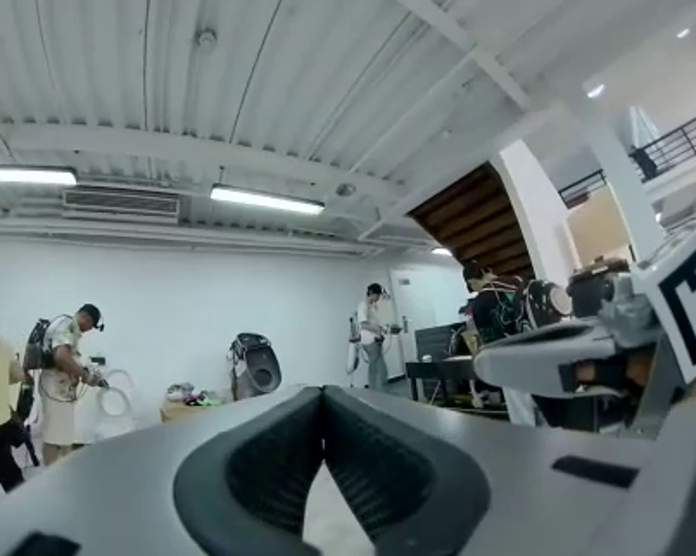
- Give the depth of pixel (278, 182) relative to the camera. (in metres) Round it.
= 2.67
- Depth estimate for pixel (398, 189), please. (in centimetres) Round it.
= 303
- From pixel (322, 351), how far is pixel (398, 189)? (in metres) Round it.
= 2.45
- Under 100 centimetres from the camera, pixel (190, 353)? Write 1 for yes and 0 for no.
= 0
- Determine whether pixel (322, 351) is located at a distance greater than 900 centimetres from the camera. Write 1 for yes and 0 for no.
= 0
